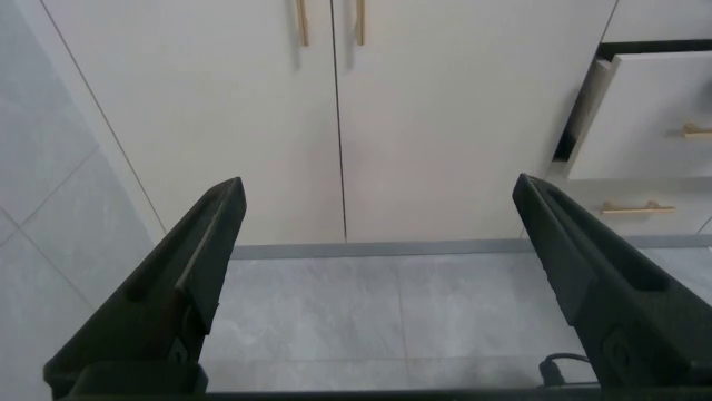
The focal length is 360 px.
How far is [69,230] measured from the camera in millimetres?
561

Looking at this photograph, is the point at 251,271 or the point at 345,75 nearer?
the point at 345,75

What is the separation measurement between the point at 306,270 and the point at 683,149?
0.86 m

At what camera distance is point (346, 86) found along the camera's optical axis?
581mm

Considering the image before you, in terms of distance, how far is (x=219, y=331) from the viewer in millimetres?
825

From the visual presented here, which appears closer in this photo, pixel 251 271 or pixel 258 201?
pixel 258 201

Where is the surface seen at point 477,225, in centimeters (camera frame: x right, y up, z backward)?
(29.0, -5.0, -83.1)

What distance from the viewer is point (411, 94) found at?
0.59 m

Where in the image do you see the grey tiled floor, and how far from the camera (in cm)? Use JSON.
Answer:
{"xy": [367, 312], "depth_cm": 85.1}

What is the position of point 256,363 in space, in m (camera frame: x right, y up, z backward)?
(-0.212, -0.348, -0.772)

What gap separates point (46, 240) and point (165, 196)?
241mm

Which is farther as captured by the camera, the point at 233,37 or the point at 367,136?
the point at 367,136

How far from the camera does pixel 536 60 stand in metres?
0.56

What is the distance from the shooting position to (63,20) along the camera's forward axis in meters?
0.49

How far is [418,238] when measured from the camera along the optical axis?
856mm

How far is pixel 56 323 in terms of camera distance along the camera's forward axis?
1.730ft

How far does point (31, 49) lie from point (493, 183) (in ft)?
2.64

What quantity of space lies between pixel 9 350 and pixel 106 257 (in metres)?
0.21
